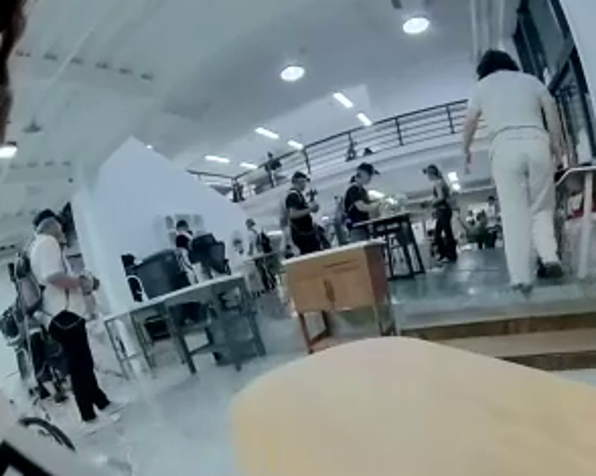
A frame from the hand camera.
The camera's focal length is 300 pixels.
the point at (526, 294) ↔ the point at (189, 385) distance (meters): 2.69
further back: the point at (189, 385) or the point at (552, 310): point at (189, 385)
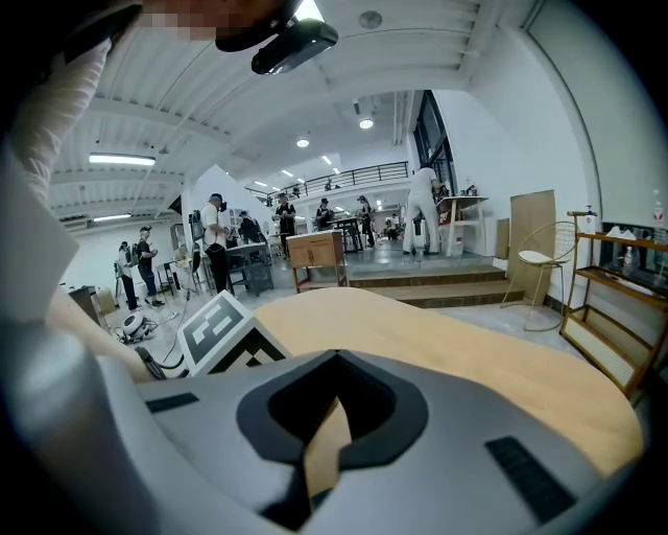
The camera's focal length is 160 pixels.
the point at (476, 295) ↔ the point at (427, 264) distance (meters): 0.73
further back: the point at (476, 295) or the point at (309, 287): point at (309, 287)
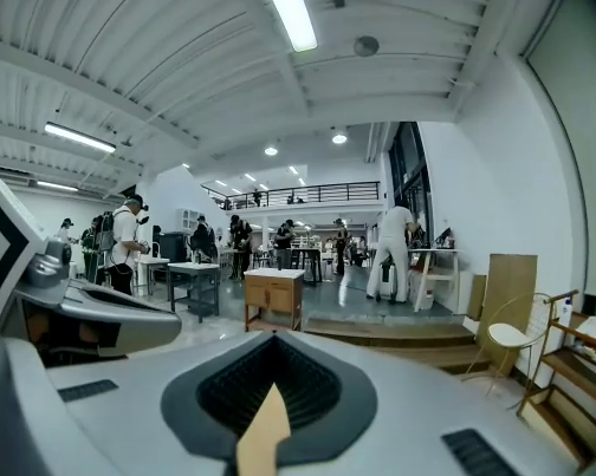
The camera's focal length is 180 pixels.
the point at (230, 298) ↔ the point at (420, 310) distance (meters): 2.57
further back: the point at (200, 300) or the point at (383, 328): point at (200, 300)
